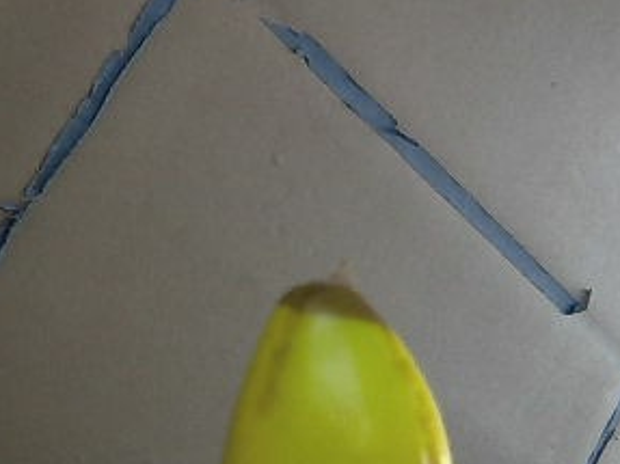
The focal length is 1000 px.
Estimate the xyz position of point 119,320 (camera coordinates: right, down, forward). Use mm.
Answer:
(-68, 31, 358)

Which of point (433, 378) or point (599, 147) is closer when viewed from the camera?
point (433, 378)

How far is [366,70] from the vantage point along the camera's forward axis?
40.3 cm

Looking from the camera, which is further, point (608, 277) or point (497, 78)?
point (608, 277)

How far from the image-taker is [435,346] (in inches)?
18.68

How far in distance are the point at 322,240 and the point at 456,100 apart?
91mm

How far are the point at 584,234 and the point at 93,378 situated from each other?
0.930 ft

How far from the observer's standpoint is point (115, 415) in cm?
36.7

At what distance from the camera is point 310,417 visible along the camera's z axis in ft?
0.486

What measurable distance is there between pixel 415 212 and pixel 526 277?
9.2 cm

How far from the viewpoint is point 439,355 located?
1.570 feet

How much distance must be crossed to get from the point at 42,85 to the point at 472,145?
0.213m

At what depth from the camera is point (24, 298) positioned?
0.330 meters

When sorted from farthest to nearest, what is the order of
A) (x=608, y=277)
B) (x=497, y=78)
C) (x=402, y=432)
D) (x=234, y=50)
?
(x=608, y=277) → (x=497, y=78) → (x=234, y=50) → (x=402, y=432)

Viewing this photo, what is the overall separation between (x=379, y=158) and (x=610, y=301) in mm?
206

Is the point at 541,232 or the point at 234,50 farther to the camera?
the point at 541,232

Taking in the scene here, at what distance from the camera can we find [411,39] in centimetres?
41.4

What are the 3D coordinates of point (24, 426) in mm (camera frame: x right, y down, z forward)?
(-97, 66, 343)

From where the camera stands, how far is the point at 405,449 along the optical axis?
14.7 centimetres

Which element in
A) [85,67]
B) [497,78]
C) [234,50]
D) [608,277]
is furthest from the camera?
[608,277]

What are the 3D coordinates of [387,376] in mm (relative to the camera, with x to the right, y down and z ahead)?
(11, 21, 151)

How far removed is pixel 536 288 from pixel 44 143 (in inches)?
11.20

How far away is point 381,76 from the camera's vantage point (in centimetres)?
40.9
